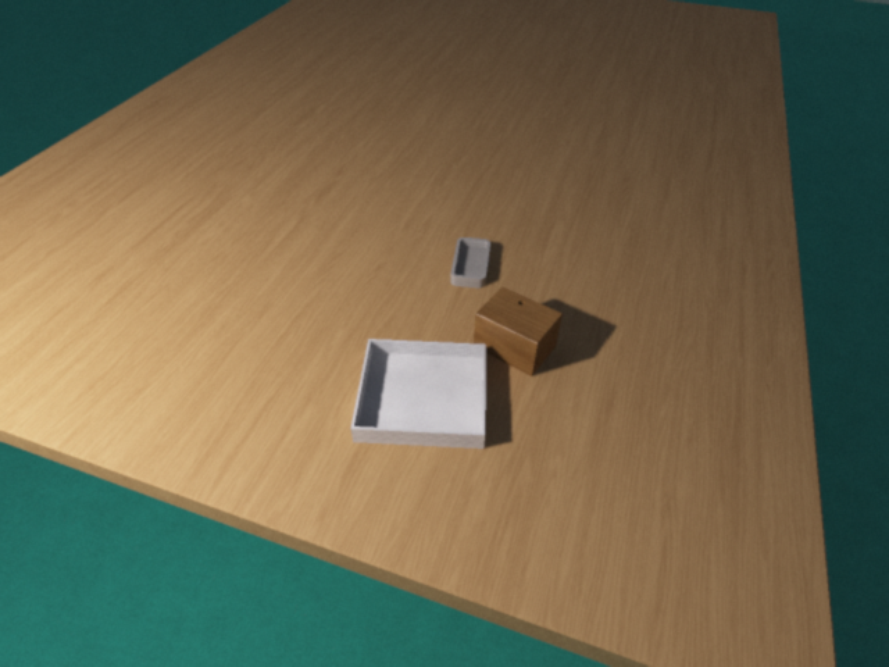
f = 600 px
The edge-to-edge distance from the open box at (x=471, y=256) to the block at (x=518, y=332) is 0.053 m.
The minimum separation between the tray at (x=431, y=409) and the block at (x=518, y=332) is 0.007 m.
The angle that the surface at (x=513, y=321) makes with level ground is 1°.
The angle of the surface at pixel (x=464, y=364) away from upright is 89°.
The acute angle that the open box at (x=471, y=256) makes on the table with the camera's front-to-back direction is 7°.
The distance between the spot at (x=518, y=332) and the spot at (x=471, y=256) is 0.177 m.
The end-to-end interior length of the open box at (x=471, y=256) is 0.067 m.
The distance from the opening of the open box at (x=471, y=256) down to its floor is 0.010 m.
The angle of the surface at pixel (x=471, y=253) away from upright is 89°.
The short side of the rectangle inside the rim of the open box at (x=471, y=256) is 0.032 m.
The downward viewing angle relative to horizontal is 46°.
